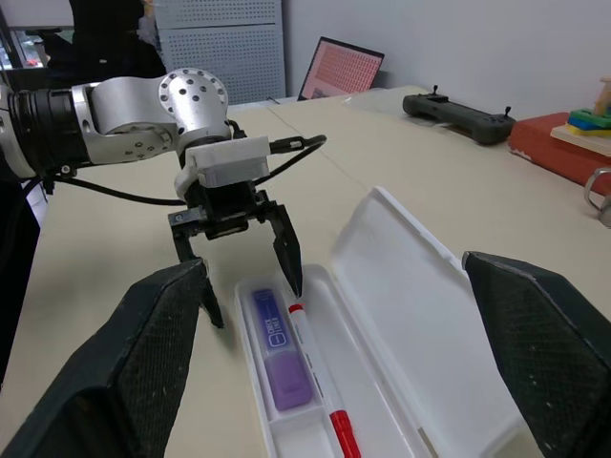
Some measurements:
### Quick one: depth of point (539, 378)? Use a full sentence.
The picture puts point (539, 378) at a depth of 7.0 cm.

### What's the depth to point (132, 152)? Use a full sentence.
Point (132, 152) lies at roughly 30.6 cm from the camera.

### What depth would a depth sensor at the camera report for point (165, 435)? Use a full sentence.
The z-distance from the camera to point (165, 435) is 7.1 cm.

### What's the range from the camera to point (552, 367)? Use a full sentence.
Judging by eye, point (552, 367) is 6.7 cm from the camera.

### Find how much deeper point (334, 282) is than point (258, 371) in this image. Use a full sentence.
Point (334, 282) is more remote from the camera than point (258, 371) by 6.9 cm.

### camera to point (321, 371) distance pls
Use a full sentence.
The estimated depth of point (321, 371) from the camera is 26.9 cm.

### What is the direct line distance between point (132, 152) and point (321, 371)? Use a full sentence.
From point (132, 152) to point (321, 371) it is 22.7 cm.

